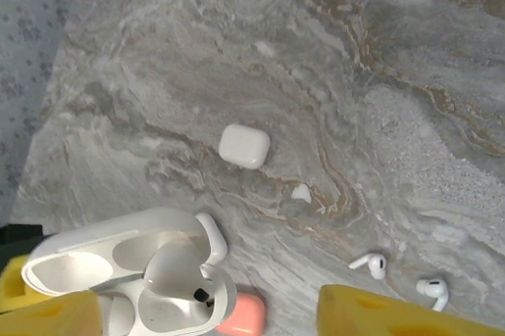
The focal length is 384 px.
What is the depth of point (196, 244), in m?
0.112
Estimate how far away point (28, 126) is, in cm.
76.5
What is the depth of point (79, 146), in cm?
62.0
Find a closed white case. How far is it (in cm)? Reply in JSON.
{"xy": [244, 146], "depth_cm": 42.4}
